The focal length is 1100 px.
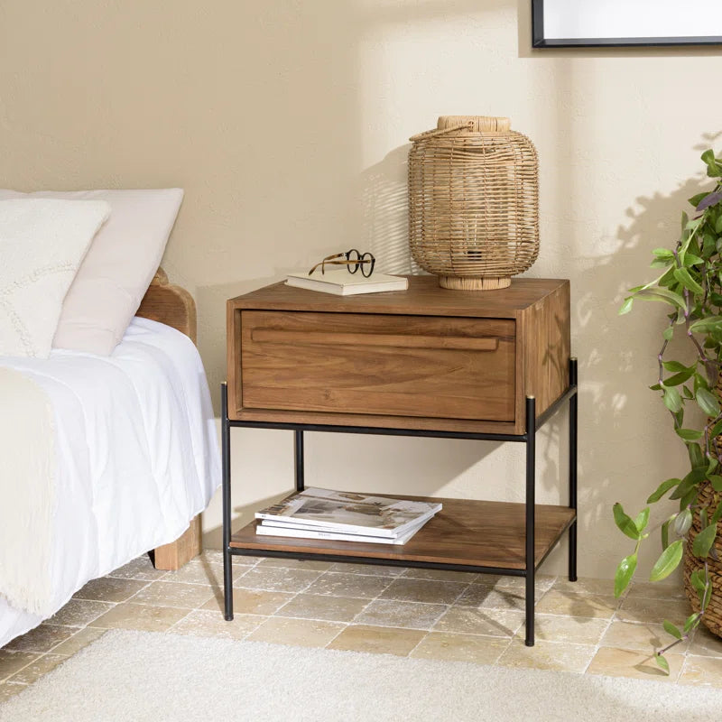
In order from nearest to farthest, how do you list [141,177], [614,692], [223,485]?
[614,692] → [223,485] → [141,177]

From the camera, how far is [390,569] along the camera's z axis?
104 inches

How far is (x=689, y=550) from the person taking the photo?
2.27 meters

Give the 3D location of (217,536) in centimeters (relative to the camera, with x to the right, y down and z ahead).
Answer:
(-36, 44, 279)

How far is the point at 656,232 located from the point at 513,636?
912mm

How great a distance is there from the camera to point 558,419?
8.25 ft

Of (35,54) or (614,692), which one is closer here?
(614,692)

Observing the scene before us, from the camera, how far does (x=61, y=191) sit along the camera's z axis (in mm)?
2785

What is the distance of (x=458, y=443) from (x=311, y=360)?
554 mm

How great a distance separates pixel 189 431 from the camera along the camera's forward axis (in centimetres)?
249

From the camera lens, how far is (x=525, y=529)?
2199 millimetres

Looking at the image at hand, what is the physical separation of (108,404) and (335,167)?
0.80m

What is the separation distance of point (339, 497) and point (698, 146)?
1.10 metres

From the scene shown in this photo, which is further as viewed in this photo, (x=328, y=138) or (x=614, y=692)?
(x=328, y=138)

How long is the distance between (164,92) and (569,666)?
162 centimetres

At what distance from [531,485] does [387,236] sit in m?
0.77

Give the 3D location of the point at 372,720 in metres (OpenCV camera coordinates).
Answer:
(0.02, 0.60, 1.86)

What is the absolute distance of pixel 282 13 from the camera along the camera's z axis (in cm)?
256

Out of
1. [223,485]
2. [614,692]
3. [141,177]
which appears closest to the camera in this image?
[614,692]

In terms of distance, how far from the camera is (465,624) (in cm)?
228

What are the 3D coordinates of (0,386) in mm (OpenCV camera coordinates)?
(-652, 46, 1995)

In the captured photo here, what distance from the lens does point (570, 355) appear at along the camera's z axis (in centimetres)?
248
